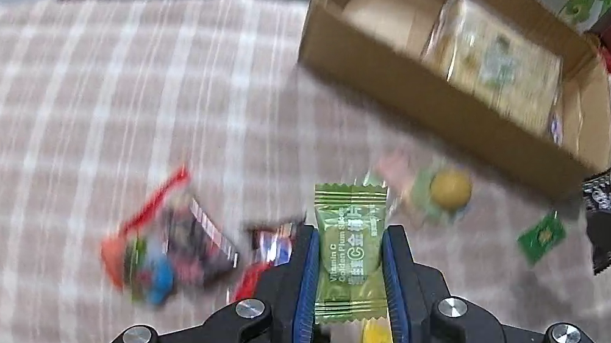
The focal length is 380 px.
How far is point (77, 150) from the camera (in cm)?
19.5
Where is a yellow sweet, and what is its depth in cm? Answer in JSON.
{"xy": [450, 190], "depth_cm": 24.5}
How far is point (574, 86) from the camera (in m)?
0.343
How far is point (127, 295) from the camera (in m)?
0.167
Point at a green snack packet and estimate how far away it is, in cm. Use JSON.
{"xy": [349, 212], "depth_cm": 12.4}
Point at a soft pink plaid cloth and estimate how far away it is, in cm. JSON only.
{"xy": [71, 107], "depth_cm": 20.5}
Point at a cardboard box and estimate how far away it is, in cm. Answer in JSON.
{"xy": [373, 11], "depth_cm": 32.2}
